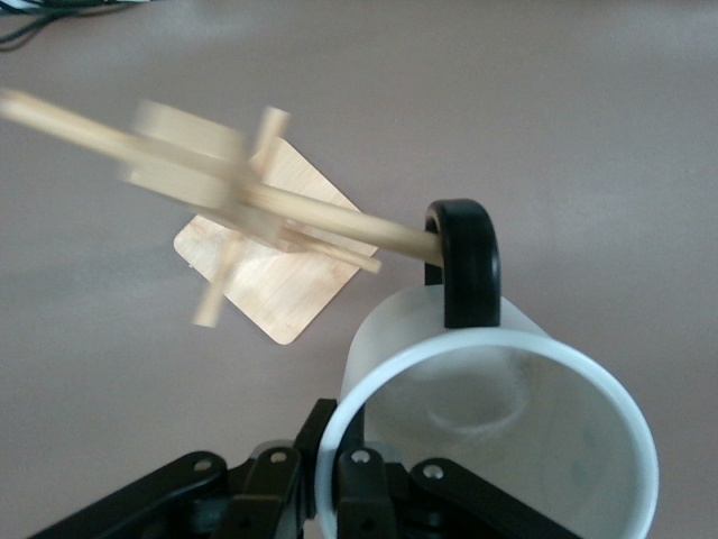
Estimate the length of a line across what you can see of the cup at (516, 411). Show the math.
Actual size ≈ 8.4 cm
Opposite edges: (336, 411), (640, 412)
Size in the image = √((640 − 336)² + (412 − 411)²) = 304 px
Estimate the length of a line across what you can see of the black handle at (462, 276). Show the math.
Actual size ≈ 3.8 cm
Opposite edges: (462, 199), (462, 327)
Size in the image = 327 − 199 = 128 px
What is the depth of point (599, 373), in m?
0.116
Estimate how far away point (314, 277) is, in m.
0.460
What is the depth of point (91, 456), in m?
0.444
